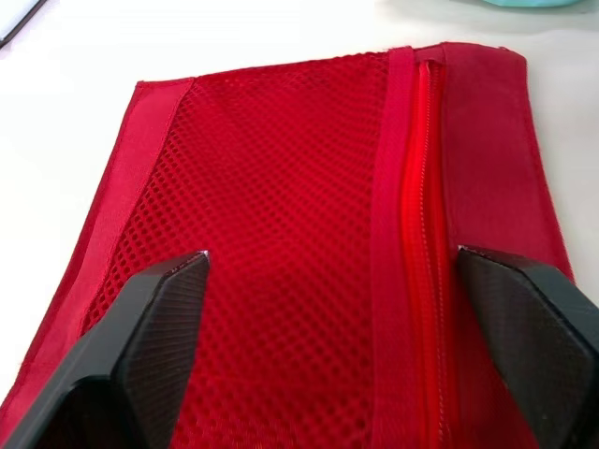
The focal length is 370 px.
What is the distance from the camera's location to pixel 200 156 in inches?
5.78

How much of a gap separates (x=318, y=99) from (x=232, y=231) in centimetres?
6.3

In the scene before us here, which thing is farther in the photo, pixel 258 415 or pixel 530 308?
pixel 258 415

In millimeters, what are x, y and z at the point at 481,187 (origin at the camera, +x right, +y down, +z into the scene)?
(54, -12, 109)

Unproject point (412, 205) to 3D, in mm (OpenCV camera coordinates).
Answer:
(31, -7, 104)

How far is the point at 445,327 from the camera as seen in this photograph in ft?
0.290

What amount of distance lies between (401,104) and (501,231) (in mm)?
54

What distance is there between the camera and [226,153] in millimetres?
144

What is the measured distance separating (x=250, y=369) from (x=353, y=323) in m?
0.030

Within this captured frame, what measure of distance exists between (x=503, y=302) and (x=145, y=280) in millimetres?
74

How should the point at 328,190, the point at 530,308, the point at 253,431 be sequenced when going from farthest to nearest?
1. the point at 328,190
2. the point at 253,431
3. the point at 530,308

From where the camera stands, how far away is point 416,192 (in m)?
0.105

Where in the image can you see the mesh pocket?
[282, 215]

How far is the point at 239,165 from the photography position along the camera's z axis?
0.139 metres

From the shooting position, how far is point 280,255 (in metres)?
0.112

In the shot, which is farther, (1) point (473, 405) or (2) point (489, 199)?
(2) point (489, 199)

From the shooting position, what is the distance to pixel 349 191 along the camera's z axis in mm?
117

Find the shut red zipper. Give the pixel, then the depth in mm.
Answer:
[423,235], 99 mm

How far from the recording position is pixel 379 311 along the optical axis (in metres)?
0.094
